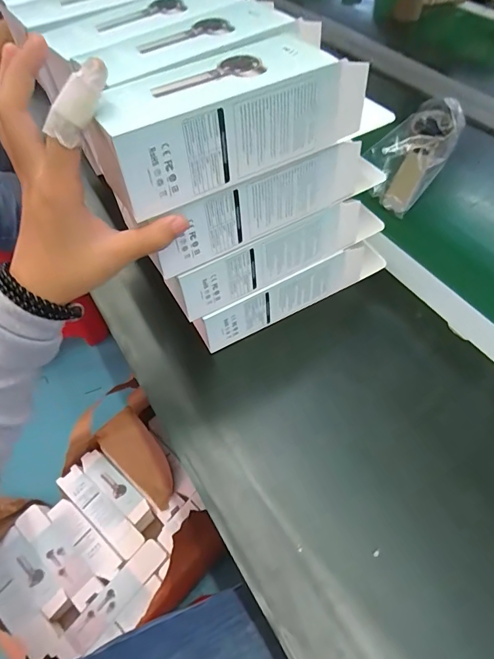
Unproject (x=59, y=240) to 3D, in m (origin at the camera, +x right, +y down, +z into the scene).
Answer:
(-0.117, -0.056, 0.253)

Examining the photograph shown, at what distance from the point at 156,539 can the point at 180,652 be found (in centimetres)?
57.9

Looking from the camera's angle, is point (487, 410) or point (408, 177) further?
point (408, 177)

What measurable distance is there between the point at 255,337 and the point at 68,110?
0.876ft

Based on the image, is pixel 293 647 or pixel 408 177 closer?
pixel 293 647

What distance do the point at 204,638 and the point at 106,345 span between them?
3.256 feet

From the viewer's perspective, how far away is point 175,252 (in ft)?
0.981

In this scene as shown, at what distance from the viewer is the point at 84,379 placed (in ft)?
4.202

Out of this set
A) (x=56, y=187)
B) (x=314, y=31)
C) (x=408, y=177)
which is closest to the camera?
(x=56, y=187)

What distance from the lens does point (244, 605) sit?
16.94 inches

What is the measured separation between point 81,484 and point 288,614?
85.2cm

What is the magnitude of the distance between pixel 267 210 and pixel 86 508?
0.926 m

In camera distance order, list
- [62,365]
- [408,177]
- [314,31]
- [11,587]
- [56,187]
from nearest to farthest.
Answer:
[56,187], [314,31], [408,177], [11,587], [62,365]

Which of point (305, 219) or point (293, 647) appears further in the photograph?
point (305, 219)

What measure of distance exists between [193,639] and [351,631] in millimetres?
202

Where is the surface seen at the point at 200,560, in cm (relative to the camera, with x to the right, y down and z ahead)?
(-9.7, 48.4, 84.7)

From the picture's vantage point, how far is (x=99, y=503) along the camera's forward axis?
0.981 m

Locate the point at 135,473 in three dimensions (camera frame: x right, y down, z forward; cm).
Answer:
(-27.6, 35.8, 100.4)

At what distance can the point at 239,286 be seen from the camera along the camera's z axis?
1.199 feet

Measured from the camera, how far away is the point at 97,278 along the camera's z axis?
0.278 m

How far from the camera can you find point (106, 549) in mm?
924

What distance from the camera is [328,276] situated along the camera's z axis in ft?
1.400

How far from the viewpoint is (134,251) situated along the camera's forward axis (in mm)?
271
